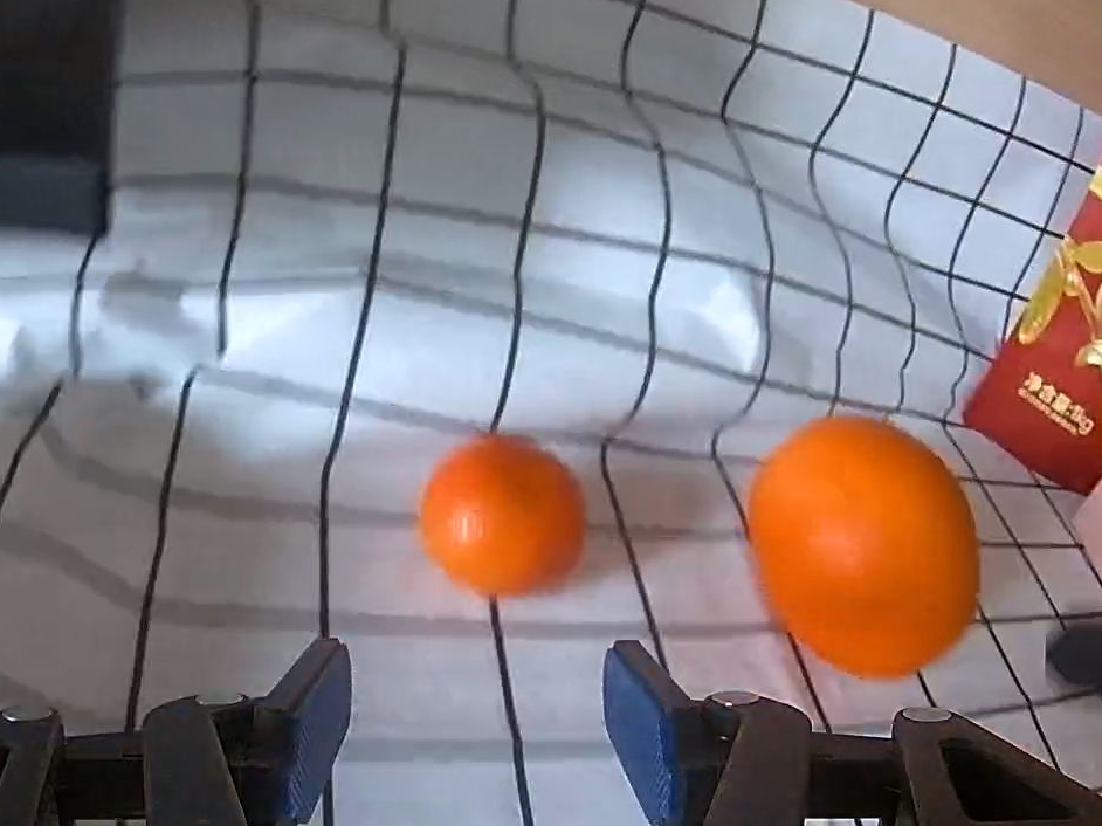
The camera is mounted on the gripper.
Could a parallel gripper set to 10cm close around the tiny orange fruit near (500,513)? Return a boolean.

true

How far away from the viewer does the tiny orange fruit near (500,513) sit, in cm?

22.8cm

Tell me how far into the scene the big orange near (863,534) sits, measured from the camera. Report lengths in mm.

222mm

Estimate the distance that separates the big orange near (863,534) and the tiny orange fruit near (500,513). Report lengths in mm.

100mm

